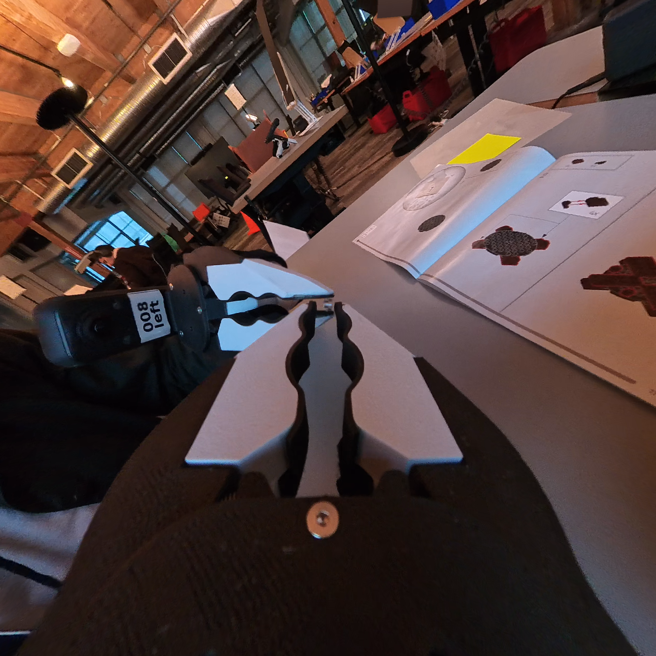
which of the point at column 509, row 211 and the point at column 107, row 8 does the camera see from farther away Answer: The point at column 107, row 8
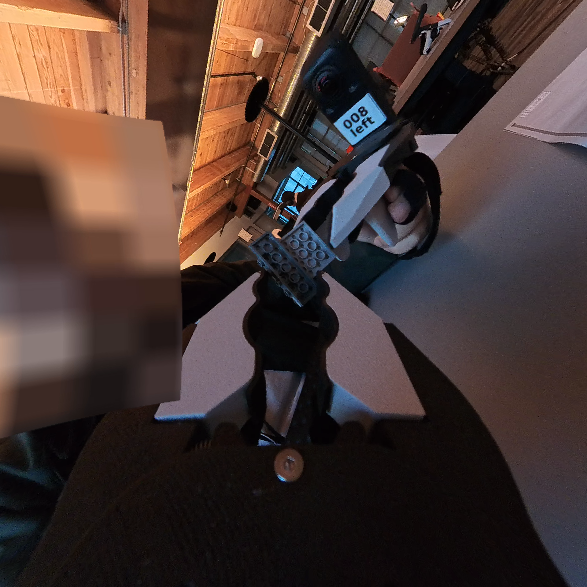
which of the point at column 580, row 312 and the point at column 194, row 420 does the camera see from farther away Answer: The point at column 580, row 312
